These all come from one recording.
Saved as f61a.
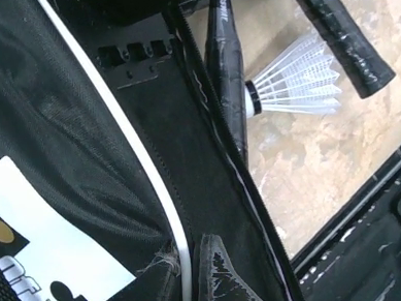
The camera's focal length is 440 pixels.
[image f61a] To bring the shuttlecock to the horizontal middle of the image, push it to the left.
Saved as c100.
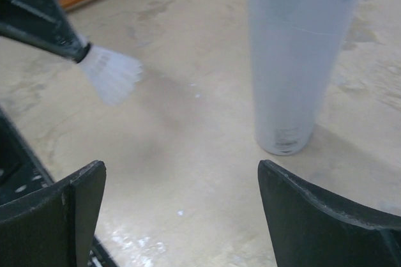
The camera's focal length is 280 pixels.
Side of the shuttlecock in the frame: left.
